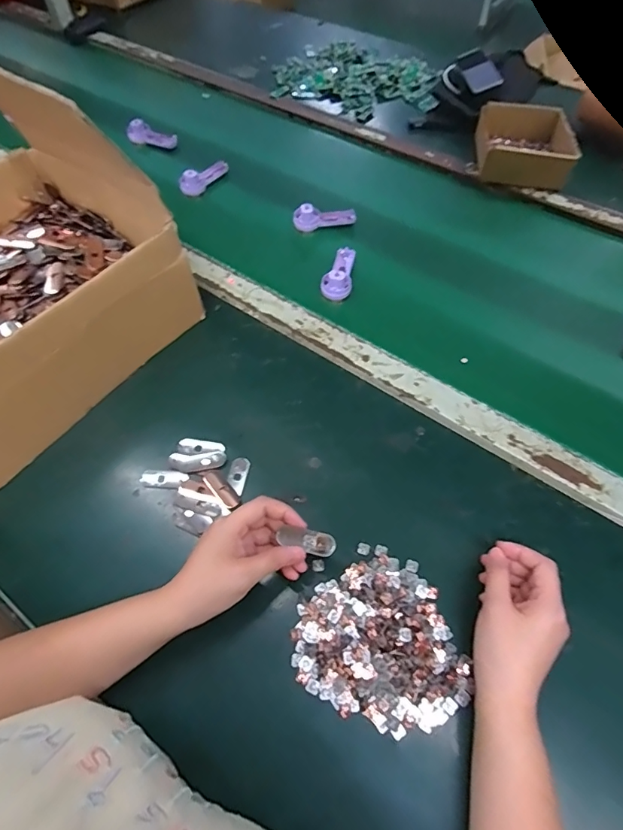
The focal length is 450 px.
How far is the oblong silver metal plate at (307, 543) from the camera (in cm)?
38.8
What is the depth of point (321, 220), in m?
0.67
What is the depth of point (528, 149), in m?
0.72
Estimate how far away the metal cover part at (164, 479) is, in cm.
47.4
